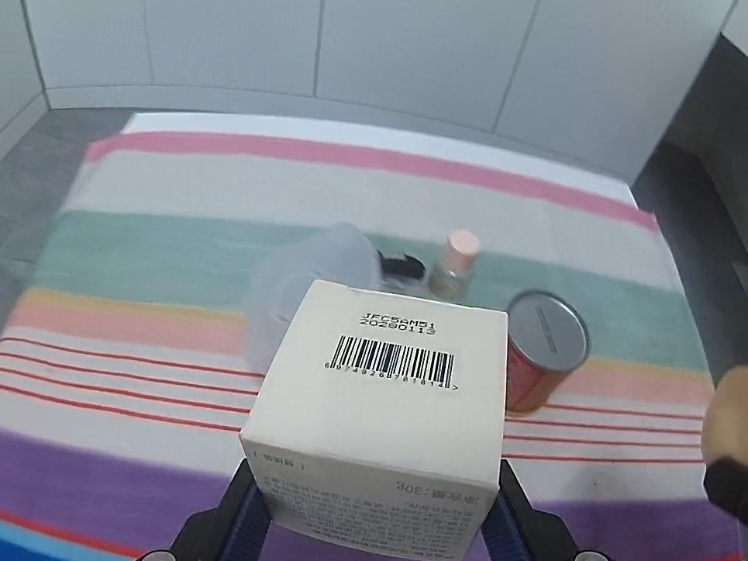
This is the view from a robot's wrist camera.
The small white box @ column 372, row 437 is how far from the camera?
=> 8.8 centimetres from the camera.
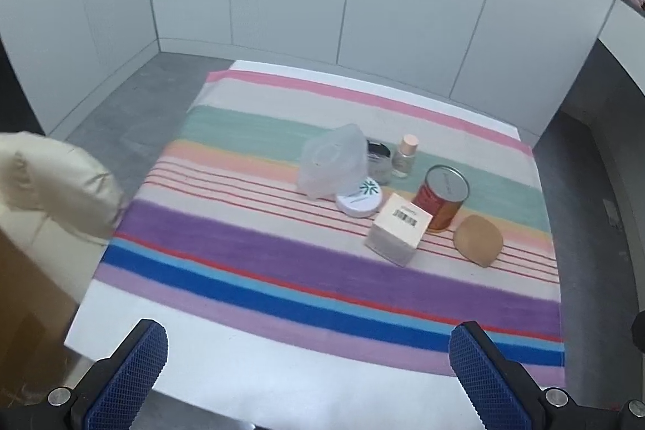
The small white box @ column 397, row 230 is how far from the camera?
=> 33.3 centimetres from the camera.
